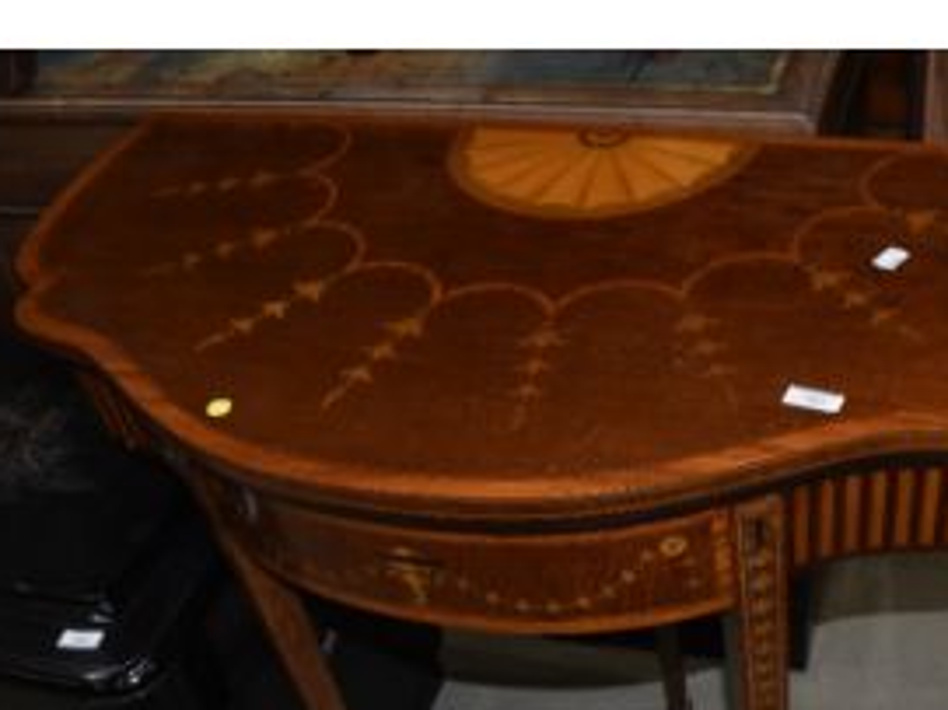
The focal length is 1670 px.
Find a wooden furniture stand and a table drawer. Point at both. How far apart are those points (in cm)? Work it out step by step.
Wooden furniture stand: at (599, 368), depth ≈ 132.9 cm
Table drawer: at (494, 568), depth ≈ 130.4 cm
Difference in the image plane ≈ 17.8 cm
Depth difference = 132.9 - 130.4 = 2.5 cm
Straight-line distance = √(difference in the image plane² + depth difference²) = √(17.8² + 2.5²) = 18.0 cm
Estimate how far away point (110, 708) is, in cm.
150.0
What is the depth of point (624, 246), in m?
1.454
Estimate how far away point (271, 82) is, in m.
1.811
